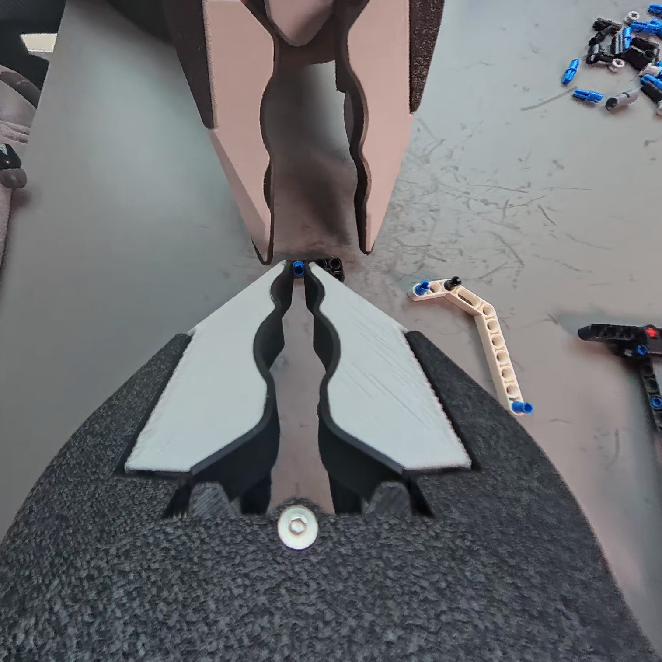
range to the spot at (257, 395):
8 cm.
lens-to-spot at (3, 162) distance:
16 cm.
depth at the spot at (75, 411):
16 cm.
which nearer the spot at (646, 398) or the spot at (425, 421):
The spot at (425, 421).
